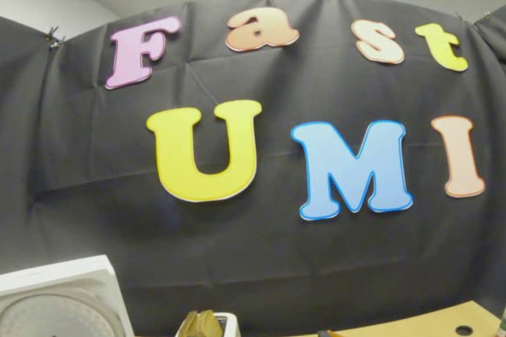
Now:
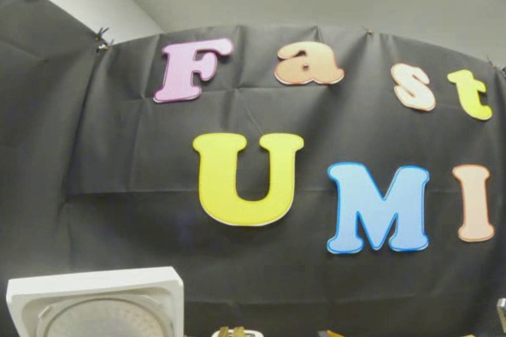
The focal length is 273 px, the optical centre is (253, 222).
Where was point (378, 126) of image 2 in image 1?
[342, 83]
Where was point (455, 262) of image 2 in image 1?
[445, 219]
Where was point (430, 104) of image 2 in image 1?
[398, 57]
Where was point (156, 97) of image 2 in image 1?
[108, 84]
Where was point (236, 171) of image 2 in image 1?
[193, 145]
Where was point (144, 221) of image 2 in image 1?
[109, 209]
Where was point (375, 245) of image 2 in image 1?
[353, 207]
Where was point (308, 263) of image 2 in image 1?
[283, 234]
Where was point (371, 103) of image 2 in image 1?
[332, 61]
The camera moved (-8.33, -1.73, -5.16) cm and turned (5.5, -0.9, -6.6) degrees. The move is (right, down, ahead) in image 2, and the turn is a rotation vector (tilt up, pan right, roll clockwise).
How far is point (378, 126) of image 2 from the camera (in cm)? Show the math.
Same point in image 1: (342, 83)
Lens distortion: too large to triangulate
Depth by eye ≈ 77.4 cm
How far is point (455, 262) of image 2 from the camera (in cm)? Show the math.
Same point in image 1: (445, 219)
Lens distortion: too large to triangulate
Depth by eye ≈ 73.3 cm
